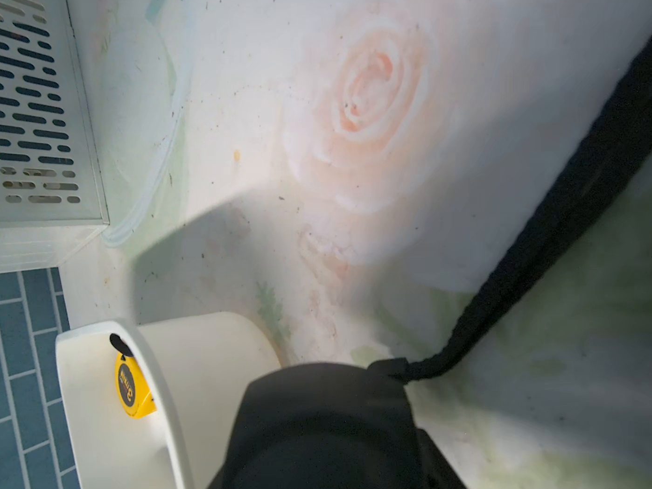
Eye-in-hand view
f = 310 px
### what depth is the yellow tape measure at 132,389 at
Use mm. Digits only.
265

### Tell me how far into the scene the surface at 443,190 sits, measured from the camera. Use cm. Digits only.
10.8

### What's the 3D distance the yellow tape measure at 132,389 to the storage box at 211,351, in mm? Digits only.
183

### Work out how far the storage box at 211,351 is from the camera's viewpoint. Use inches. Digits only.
5.6

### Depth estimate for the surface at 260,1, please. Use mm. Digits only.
160

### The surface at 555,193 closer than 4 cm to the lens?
no

